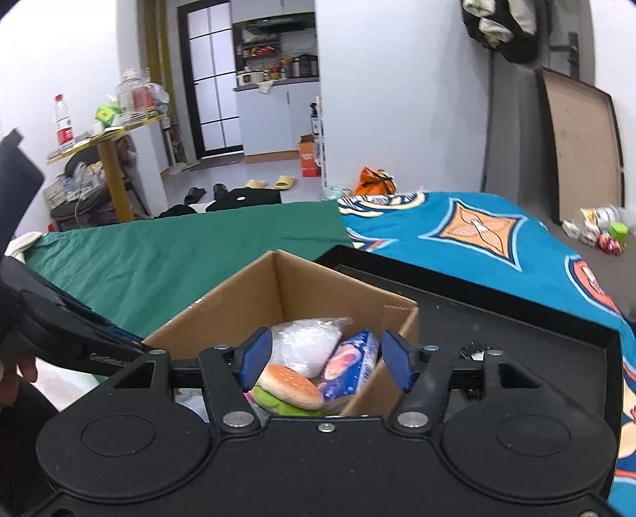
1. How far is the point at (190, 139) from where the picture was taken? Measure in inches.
112 inches.
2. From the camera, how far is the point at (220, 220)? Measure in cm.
The depth is 60 centimetres.
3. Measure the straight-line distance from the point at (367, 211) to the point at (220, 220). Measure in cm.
That's roughly 31 centimetres.
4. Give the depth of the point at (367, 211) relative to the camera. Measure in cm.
Estimated at 57 centimetres.
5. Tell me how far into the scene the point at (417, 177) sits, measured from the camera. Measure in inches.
The point at (417, 177) sits about 60 inches away.
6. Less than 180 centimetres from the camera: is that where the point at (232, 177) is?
No.
